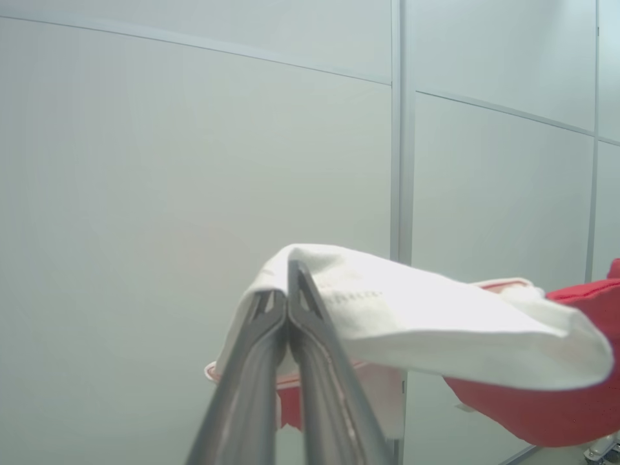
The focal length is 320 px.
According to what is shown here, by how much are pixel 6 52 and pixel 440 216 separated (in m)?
0.800

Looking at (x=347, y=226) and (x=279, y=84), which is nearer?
(x=279, y=84)

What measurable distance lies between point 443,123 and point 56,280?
0.787 m

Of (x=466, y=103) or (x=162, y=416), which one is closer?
(x=162, y=416)

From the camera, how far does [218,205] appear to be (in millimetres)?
510

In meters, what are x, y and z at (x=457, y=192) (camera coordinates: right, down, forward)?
(0.340, -0.093, 0.758)

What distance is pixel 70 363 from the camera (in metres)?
0.434

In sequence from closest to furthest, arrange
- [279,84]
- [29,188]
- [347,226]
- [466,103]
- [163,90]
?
[29,188] < [163,90] < [279,84] < [347,226] < [466,103]

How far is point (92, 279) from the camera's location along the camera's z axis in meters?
0.437

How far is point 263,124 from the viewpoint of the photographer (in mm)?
535

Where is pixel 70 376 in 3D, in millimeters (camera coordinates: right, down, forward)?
(-361, 217, 436)

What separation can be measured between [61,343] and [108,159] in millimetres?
277

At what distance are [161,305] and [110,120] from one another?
11.18 inches

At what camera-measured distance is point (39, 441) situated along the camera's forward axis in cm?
42.0

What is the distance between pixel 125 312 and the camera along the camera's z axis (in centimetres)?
45.9

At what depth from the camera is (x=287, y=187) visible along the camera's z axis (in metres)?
0.564

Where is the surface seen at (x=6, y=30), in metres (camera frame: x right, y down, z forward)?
(-0.391, -0.263, 0.375)

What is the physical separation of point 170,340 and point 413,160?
58.6 centimetres

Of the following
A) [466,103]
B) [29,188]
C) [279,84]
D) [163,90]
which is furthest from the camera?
[466,103]

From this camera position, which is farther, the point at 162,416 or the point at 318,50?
the point at 318,50

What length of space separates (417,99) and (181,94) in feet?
1.570

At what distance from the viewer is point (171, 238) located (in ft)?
1.579

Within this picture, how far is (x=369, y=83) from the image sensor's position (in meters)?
0.632
